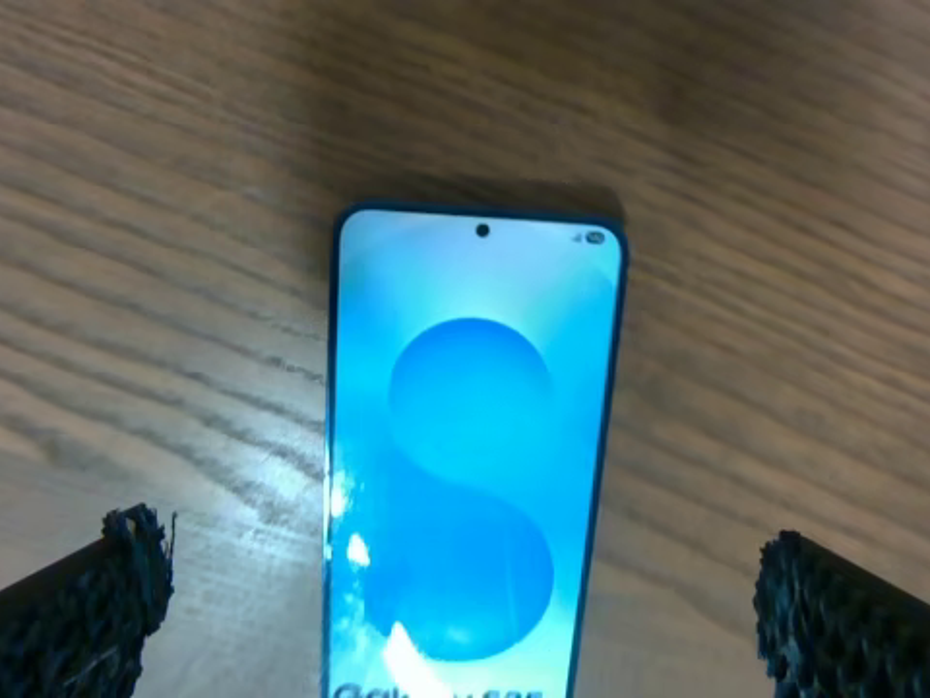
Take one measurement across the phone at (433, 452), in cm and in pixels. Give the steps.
True span ~ 7.4 cm
Edges: (329, 449), (602, 459)
Span in pixels = sqrt((602 - 329)**2 + (459 - 449)**2) = 273 px
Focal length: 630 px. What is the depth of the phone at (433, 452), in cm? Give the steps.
Distance from the camera = focal length * true span / span in pixels = 630 * 7.4 / 273 = 17.1 cm
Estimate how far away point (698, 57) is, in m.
0.161
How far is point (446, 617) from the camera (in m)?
0.181
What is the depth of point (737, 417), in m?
0.181
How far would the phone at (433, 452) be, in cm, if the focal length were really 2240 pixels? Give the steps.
Distance from the camera = focal length * true span / span in pixels = 2240 * 7.4 / 273 = 60.7 cm
